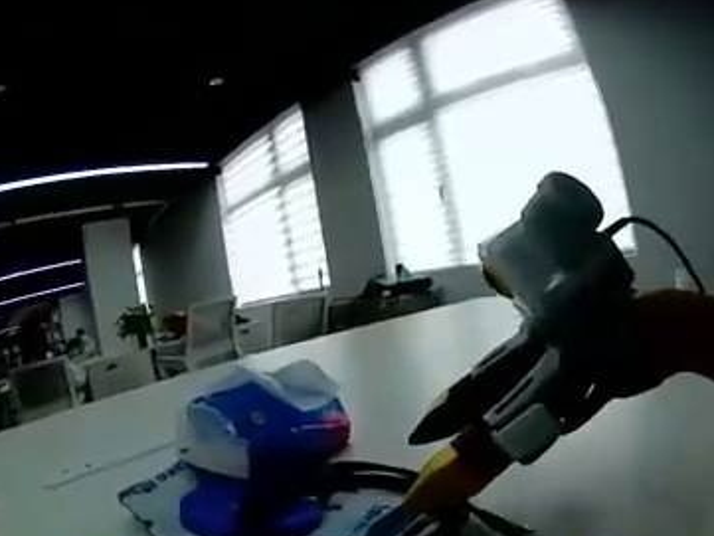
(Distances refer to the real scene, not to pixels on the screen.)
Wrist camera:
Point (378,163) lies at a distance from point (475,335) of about 232 centimetres.
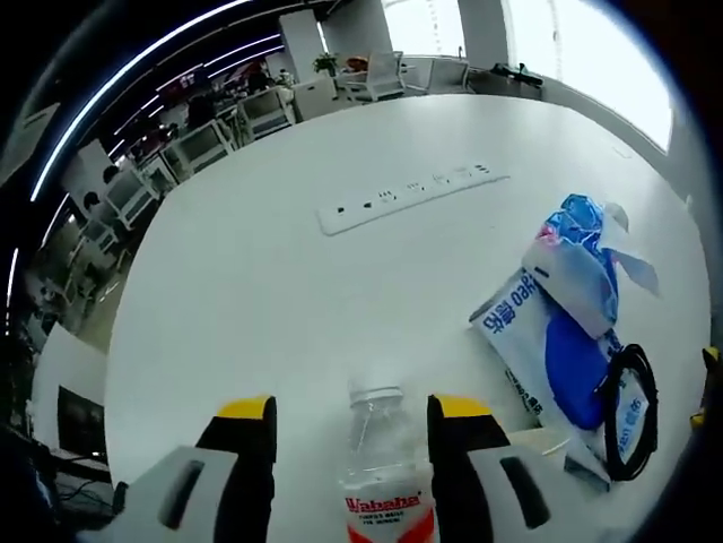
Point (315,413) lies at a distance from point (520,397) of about 16 centimetres.
